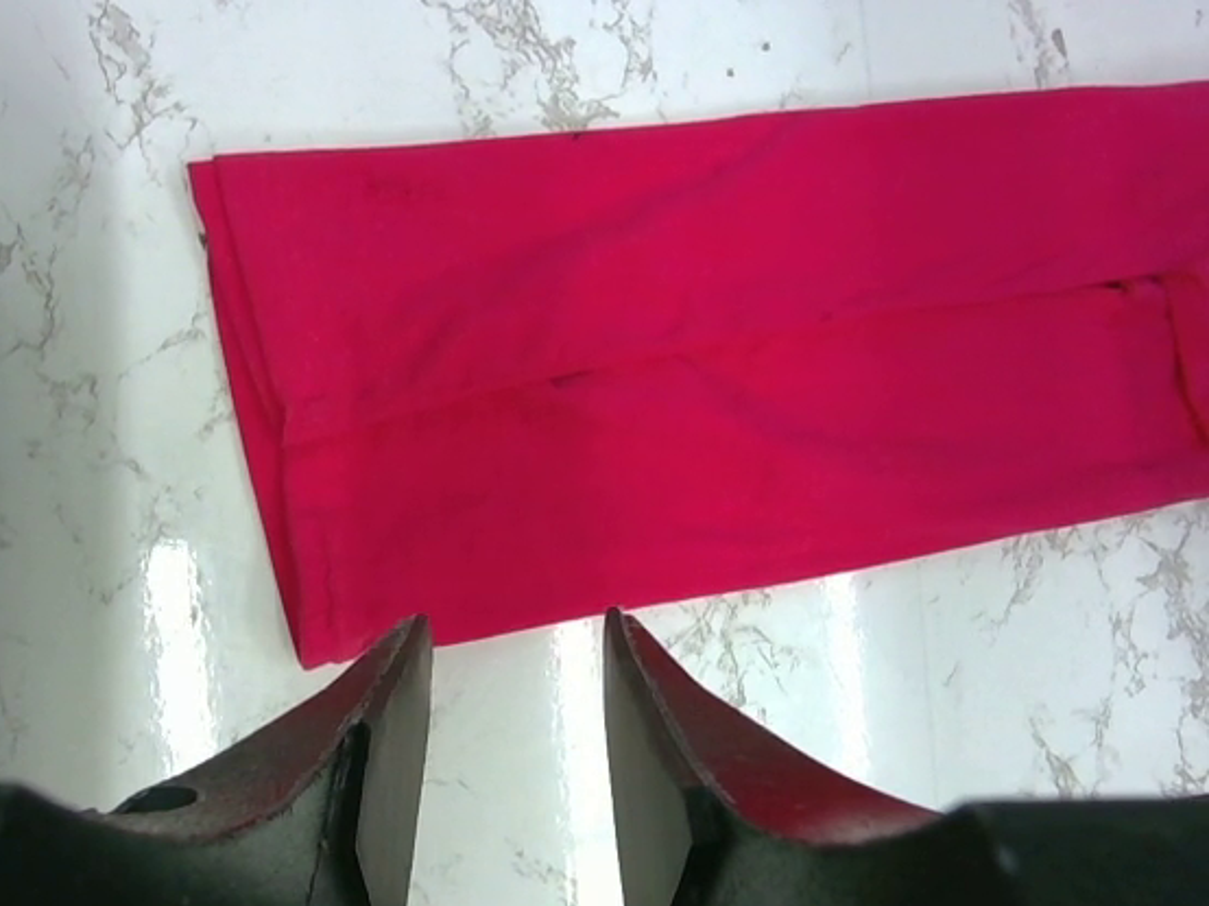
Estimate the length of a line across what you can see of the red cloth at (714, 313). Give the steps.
Physical size ~ 20.2 cm
Opposite edges: (699, 123), (736, 589)
Apparent size = sqrt((736 - 699)**2 + (589 - 123)**2) = 467 px
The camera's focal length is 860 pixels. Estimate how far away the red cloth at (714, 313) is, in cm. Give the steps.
Depth = focal length * physical size / apparent size = 860 * 20.2 / 467 = 37.2 cm
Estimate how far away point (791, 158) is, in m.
0.38
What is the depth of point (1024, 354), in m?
0.40
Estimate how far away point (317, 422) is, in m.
0.32
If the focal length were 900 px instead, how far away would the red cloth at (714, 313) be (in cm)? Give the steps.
Depth = focal length * physical size / apparent size = 900 * 20.2 / 467 = 38.9 cm
